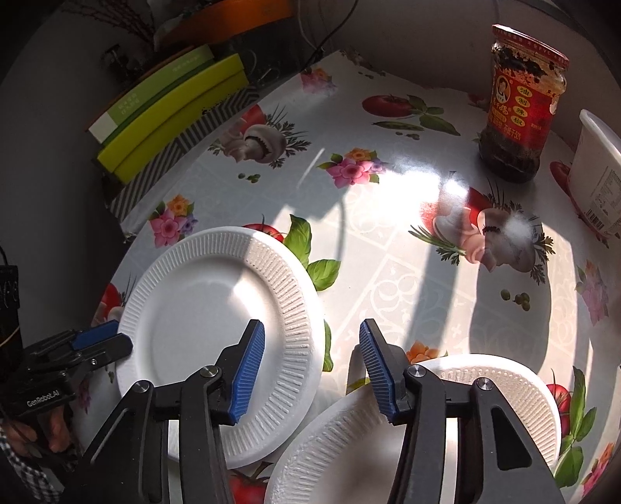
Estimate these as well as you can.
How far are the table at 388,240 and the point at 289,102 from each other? Best guess: 21.6 cm.
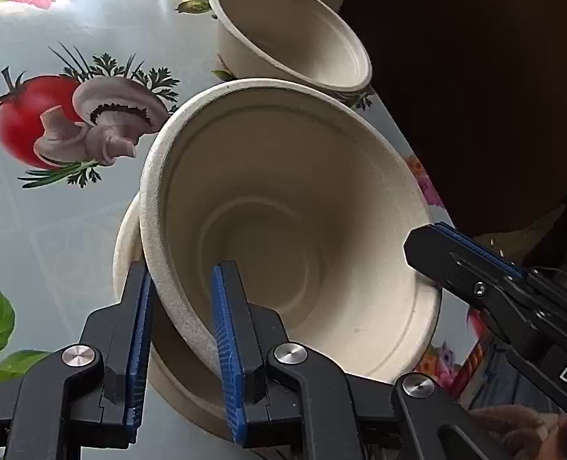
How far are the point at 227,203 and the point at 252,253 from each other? Best guess: 2.7 cm.
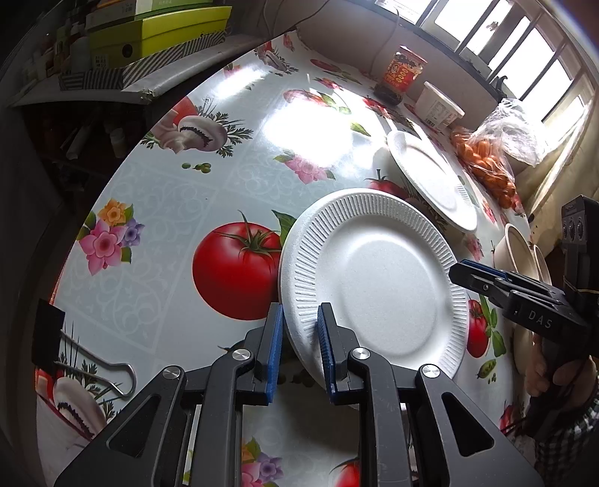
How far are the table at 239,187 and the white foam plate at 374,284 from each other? Best guess: 12.6 cm.
